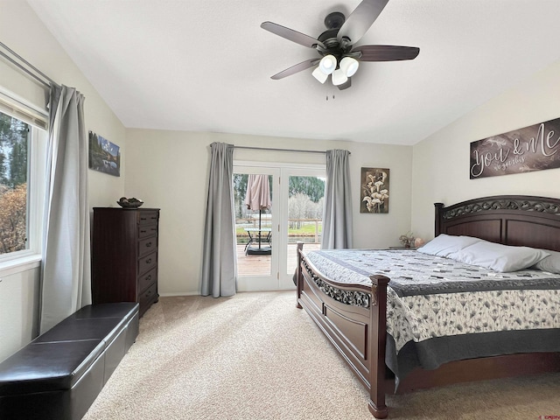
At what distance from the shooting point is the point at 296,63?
2.53 metres

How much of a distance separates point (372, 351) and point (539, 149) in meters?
2.70

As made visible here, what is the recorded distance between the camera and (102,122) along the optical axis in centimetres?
302

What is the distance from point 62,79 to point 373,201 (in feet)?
13.7

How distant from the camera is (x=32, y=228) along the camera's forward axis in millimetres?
2137

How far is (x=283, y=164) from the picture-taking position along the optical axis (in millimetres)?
4113

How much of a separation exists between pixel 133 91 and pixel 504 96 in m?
4.24

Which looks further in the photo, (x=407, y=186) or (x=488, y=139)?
(x=407, y=186)

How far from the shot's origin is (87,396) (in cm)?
163

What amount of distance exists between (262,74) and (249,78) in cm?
15

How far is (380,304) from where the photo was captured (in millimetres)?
1619

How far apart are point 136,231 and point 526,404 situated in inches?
140

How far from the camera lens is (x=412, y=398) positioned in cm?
182

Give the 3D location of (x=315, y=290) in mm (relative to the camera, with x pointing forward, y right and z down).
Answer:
(2768, 378, 863)

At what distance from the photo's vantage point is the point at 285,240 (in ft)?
13.8

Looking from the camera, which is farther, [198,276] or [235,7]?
[198,276]

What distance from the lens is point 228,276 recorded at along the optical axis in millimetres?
3836

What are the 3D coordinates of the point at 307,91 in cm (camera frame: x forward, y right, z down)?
(300, 32, -137)

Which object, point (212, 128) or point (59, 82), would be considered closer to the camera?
point (59, 82)

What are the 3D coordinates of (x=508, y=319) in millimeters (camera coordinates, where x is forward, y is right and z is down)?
(1805, 1591, 764)

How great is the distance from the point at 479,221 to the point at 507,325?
5.88ft

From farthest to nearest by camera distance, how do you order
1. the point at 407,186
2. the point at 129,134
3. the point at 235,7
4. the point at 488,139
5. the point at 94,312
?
the point at 407,186, the point at 129,134, the point at 488,139, the point at 94,312, the point at 235,7

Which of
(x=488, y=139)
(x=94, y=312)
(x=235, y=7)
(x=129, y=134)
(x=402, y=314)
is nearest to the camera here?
(x=402, y=314)
